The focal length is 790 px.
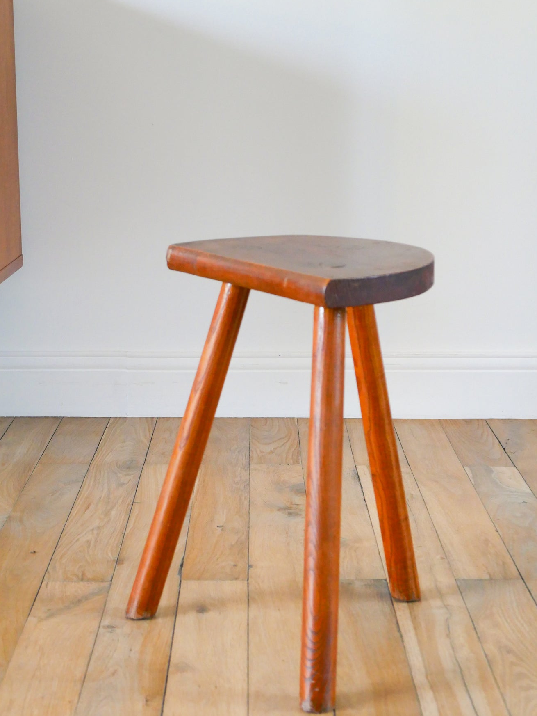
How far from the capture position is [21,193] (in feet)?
5.10

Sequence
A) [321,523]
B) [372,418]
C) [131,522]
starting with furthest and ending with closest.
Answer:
[131,522] → [372,418] → [321,523]

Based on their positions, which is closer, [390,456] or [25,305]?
[390,456]

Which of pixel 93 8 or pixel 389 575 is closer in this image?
pixel 389 575

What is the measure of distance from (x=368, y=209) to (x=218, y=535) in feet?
2.41

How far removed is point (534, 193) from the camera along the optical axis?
5.21 ft

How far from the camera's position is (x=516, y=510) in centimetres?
129

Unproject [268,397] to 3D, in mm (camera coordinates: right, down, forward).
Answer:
(0, 82, 1655)

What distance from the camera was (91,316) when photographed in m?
1.62

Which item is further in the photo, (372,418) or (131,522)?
(131,522)

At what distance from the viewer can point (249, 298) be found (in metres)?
1.59

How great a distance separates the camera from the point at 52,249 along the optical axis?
5.21 feet

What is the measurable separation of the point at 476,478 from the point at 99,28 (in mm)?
1078

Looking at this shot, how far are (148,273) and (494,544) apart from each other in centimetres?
84

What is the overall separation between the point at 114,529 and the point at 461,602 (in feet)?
1.69

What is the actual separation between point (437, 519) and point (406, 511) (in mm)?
263

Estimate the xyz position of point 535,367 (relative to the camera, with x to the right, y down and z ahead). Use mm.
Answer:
(555, 20, 1656)

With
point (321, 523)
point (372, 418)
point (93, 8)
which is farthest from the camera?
point (93, 8)

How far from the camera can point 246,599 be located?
104 centimetres

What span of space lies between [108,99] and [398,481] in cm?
96

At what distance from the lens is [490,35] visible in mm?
1508

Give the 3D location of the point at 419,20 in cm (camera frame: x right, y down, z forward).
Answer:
(28, -64, 150)

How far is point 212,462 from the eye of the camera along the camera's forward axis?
1.44 metres
